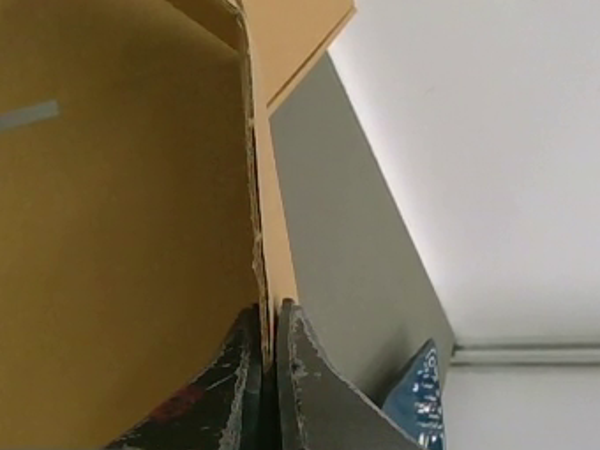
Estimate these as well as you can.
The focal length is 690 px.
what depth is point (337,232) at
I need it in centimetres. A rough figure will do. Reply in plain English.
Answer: From the viewpoint of this photo, point (337,232) is 58 cm away.
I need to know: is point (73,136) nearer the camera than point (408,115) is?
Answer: yes
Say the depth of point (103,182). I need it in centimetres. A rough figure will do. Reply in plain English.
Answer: Point (103,182) lies at roughly 18 cm from the camera.
